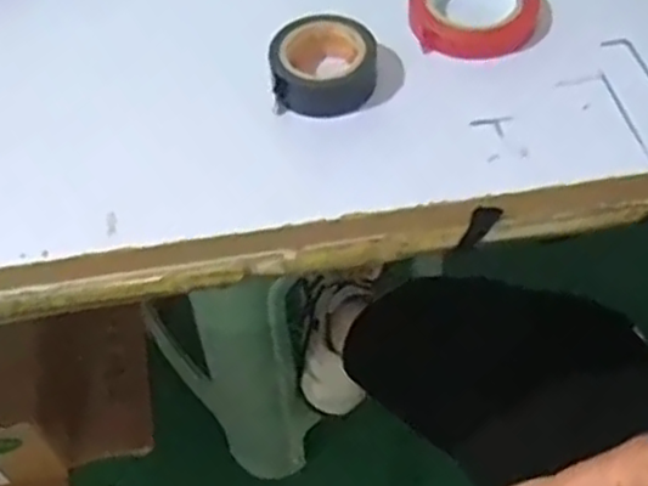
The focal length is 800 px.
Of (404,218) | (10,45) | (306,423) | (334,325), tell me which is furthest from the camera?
(306,423)

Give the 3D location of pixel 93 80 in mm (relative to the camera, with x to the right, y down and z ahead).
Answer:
(-142, -99, 489)

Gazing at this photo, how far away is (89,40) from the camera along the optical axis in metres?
0.485

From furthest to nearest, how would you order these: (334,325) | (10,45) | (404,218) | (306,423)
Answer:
1. (306,423)
2. (334,325)
3. (10,45)
4. (404,218)

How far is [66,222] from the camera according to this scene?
0.491 meters

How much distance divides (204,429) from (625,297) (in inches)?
23.07

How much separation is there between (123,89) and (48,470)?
2.340 feet

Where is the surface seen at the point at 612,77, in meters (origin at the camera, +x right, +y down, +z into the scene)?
(0.125, -0.072, 0.348)

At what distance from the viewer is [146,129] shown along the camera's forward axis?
1.628ft

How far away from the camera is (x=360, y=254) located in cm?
32.6

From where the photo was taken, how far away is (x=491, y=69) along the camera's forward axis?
0.357 m

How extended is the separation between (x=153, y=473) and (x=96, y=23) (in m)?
0.711

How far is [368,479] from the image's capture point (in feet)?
3.242

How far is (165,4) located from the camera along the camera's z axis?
0.485 meters

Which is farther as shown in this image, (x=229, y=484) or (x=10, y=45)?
(x=229, y=484)

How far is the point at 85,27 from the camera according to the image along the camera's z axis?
484 millimetres

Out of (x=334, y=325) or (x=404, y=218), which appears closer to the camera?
(x=404, y=218)

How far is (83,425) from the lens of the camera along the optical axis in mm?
1103

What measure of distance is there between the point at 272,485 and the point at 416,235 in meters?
0.765

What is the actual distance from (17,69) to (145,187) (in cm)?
10.2

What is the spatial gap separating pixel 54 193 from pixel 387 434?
615 millimetres

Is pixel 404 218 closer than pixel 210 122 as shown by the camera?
Yes

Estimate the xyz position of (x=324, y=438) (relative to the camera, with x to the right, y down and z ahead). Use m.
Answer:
(0.000, 0.247, 1.013)
